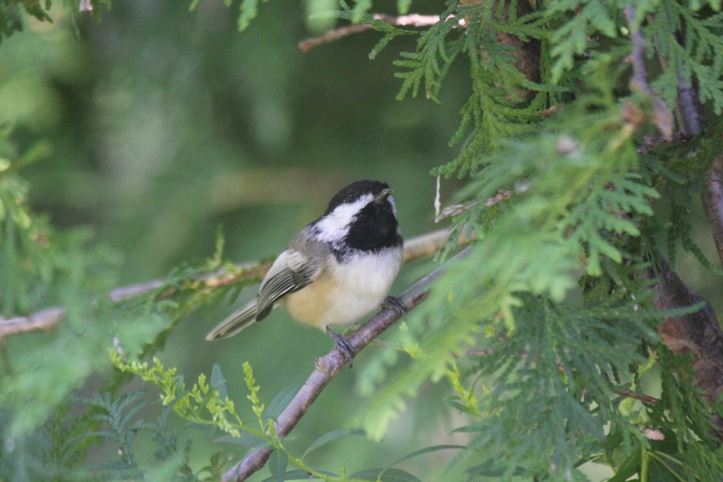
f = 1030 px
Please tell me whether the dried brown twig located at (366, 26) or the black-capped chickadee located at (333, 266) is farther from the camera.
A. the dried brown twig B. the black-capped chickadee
B. the black-capped chickadee
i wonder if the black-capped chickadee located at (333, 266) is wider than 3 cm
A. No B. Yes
B. Yes
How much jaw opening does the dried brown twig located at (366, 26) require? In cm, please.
0.7 cm.
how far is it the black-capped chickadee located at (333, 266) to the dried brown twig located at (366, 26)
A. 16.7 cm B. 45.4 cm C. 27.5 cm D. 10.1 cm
A. 16.7 cm
